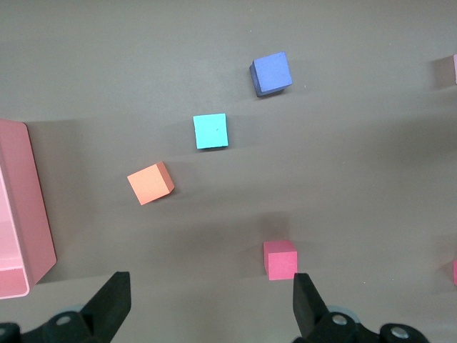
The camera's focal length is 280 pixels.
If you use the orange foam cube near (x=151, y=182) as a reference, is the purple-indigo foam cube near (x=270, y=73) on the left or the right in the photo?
Right
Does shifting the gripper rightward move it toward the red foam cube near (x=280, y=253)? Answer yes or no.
Yes
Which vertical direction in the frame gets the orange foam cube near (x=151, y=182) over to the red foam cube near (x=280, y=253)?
Down
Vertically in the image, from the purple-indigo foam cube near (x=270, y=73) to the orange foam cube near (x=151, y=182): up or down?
Down
